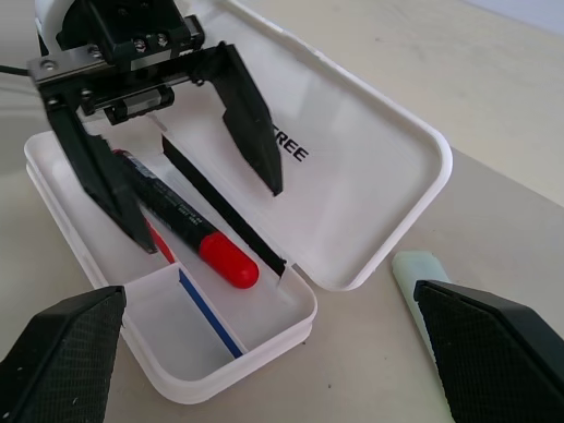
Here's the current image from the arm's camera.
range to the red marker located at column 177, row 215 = 25 cm
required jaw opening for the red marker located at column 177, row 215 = 2 cm
